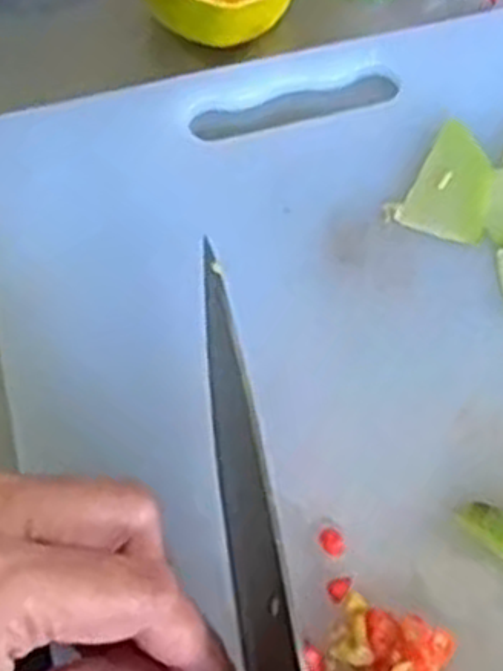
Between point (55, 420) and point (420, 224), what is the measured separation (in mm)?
132

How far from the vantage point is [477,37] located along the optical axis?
1.293 ft

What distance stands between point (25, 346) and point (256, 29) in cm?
14.0

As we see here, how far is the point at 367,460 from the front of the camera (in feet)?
1.091

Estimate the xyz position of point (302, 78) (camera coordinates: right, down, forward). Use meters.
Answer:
(0.019, -0.095, 0.386)

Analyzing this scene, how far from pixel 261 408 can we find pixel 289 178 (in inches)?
3.22

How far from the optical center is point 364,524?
1.070 ft

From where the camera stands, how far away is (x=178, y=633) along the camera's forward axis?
27.2 centimetres

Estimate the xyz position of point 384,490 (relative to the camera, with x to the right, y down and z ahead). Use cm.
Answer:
(4.0, 4.5, 33.0)

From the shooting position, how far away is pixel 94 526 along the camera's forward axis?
275mm

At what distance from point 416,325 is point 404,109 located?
86 millimetres

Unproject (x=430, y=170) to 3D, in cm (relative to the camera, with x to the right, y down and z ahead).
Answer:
(6.2, -5.7, 36.6)

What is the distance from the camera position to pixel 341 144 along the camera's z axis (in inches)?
14.69

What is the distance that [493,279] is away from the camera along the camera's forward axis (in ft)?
1.157

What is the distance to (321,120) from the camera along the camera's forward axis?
1.241ft

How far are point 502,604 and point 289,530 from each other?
6.5 centimetres

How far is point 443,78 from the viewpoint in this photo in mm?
385

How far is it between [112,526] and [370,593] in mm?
85
